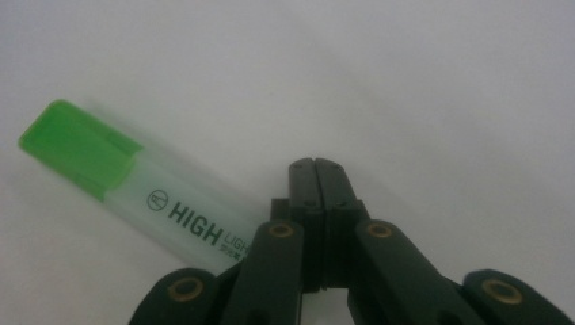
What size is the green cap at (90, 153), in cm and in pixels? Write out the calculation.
Actual span ≈ 4.1 cm
Edges: (38, 118), (125, 176)
Span in the image = √((125 - 38)² + (176 - 118)²) = 105 px
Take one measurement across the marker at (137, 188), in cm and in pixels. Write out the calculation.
Actual span ≈ 2.7 cm
Edges: (120, 216), (158, 157)
Span in the image = √((158 - 120)² + (216 - 157)²) = 70 px
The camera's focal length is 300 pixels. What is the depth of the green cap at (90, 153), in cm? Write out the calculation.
Depth = focal length × actual span / span in the image = 300 × 4.1 / 105 = 11.7 cm
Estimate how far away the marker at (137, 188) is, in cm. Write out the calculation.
Depth = focal length × actual span / span in the image = 300 × 2.7 / 70 = 11.6 cm
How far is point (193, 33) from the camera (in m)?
0.13
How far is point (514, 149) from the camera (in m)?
0.12
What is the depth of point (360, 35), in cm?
13.5
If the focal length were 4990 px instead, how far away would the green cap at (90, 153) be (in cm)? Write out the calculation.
Depth = focal length × actual span / span in the image = 4990 × 4.1 / 105 = 194.8 cm
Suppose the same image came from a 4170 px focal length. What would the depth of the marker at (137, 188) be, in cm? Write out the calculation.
Depth = focal length × actual span / span in the image = 4170 × 2.7 / 70 = 160.8 cm
